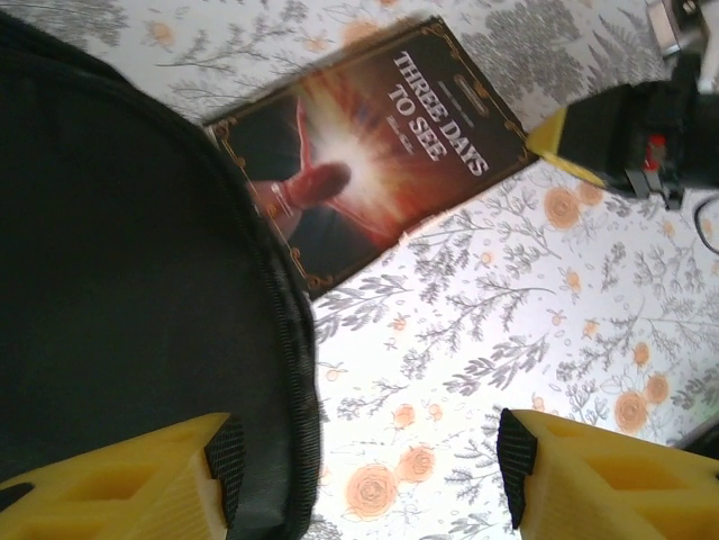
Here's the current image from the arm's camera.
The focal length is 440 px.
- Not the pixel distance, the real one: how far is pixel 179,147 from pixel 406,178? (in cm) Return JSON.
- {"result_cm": 17.5}
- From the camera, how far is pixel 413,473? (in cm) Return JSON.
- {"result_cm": 33.2}
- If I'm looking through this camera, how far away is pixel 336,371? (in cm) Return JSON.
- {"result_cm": 32.0}
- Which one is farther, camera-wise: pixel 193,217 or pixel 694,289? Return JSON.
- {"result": "pixel 694,289"}
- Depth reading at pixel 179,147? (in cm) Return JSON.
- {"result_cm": 18.3}
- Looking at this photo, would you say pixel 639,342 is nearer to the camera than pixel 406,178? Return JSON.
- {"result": false}
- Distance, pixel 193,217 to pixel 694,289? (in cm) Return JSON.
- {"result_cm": 49.4}
